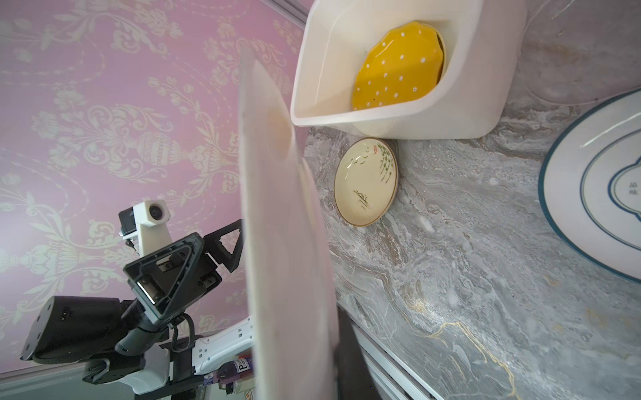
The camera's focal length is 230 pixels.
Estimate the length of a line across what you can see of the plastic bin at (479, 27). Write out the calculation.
Physical span: about 35.0 cm
Edge pixels: (297, 69), (514, 69)
Span in pixels = 514 - 297 = 217 px
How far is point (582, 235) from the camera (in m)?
0.244
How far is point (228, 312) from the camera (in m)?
0.773
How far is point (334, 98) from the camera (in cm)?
49.6
